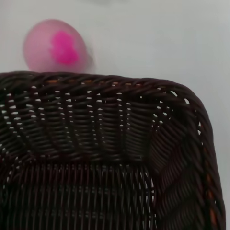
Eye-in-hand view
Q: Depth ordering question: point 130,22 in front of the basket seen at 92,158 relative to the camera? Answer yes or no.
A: no
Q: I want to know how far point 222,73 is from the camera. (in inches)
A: about 15.1in
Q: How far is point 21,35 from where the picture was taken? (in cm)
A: about 39.1cm
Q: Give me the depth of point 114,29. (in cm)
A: about 40.5cm
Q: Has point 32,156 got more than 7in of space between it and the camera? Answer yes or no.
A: yes
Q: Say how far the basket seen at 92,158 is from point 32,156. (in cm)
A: about 6.9cm
